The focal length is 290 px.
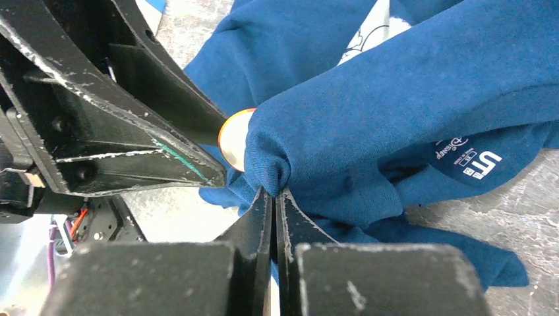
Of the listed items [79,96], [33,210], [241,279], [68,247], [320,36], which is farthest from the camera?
[68,247]

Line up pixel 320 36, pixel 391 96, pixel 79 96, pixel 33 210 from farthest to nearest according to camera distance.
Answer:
pixel 33 210 → pixel 320 36 → pixel 391 96 → pixel 79 96

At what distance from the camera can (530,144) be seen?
0.173 m

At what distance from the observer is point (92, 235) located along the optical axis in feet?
1.259

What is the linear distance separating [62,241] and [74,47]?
16.70 inches

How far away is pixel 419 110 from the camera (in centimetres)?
14.0

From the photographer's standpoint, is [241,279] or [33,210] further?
[33,210]

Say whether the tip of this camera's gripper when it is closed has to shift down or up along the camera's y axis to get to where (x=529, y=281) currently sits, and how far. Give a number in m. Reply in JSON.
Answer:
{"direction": "down", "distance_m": 0.061}

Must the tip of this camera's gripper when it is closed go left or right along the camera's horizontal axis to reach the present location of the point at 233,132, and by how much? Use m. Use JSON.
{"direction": "left", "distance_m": 0.022}

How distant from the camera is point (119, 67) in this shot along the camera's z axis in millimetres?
160

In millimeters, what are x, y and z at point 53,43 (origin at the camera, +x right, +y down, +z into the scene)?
(-86, -44, 108)

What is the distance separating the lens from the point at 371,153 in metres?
0.141

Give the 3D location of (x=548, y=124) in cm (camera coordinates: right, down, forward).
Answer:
(16.3, -2.1, 17.1)

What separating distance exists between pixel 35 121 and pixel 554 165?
29.1cm

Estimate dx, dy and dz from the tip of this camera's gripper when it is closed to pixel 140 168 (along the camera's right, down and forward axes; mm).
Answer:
(-72, -11, 1)

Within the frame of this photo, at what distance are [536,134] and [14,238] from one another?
2.344 feet

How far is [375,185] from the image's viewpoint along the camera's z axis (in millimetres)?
161

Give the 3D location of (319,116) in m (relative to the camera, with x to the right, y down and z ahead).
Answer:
(0.020, -0.020, 0.137)

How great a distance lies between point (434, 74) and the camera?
142mm

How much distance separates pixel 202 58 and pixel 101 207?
0.249 meters

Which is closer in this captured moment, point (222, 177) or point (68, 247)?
point (222, 177)

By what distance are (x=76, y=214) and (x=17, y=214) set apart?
0.079m

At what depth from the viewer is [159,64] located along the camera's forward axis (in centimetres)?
15.7

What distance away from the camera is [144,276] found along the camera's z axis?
0.103 feet

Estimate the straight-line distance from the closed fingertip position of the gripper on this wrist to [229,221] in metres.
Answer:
0.160

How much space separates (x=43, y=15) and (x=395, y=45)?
0.509 ft
